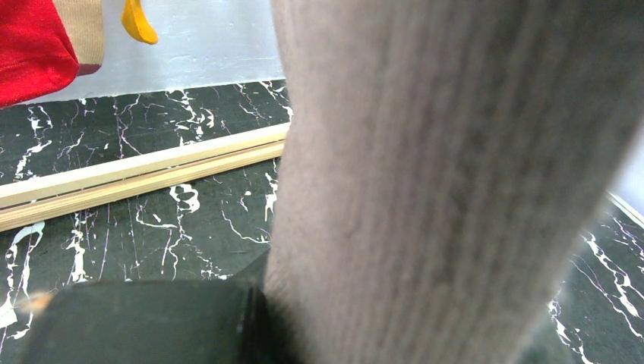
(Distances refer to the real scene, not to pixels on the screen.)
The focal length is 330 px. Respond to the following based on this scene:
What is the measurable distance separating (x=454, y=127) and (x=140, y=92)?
1.521 feet

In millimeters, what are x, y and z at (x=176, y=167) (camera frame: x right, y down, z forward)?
(-139, -17, 325)

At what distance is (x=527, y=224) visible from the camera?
0.141 feet

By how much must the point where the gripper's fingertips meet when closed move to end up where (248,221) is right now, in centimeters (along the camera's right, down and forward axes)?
(-6.5, 1.8, 18.0)

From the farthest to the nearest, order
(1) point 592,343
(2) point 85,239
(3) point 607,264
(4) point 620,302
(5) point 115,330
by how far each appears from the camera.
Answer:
(3) point 607,264
(4) point 620,302
(1) point 592,343
(2) point 85,239
(5) point 115,330

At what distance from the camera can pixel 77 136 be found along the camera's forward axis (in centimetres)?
35.5

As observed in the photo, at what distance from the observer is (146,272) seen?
10.93 inches

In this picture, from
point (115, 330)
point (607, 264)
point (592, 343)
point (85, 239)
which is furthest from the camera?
point (607, 264)

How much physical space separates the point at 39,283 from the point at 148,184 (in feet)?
0.37

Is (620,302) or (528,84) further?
(620,302)

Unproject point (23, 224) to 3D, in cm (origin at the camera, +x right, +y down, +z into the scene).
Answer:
(-25.0, 3.3, 27.8)

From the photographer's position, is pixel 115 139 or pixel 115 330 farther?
pixel 115 139

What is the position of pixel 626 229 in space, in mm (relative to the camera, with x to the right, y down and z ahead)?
(410, 58, 428)

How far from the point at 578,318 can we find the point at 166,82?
0.54 m

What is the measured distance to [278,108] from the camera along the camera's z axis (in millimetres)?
455

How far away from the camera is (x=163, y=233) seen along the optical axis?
30.3 centimetres

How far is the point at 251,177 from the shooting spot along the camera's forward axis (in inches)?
14.39

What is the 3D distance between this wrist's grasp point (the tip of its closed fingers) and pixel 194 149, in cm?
21.1

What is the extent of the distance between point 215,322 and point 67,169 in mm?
383

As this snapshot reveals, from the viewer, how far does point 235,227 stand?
0.32 m

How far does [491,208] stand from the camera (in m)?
0.04

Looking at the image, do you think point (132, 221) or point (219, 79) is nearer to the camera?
point (132, 221)

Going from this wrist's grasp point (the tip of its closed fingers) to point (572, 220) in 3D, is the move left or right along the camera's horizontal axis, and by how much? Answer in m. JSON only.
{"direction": "right", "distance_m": 0.036}

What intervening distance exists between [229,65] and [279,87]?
0.08m

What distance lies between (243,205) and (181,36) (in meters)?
0.23

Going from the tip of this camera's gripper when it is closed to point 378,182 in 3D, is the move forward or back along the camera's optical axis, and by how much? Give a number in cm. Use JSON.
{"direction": "back", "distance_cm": 9.9}

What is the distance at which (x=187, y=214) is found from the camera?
320 mm
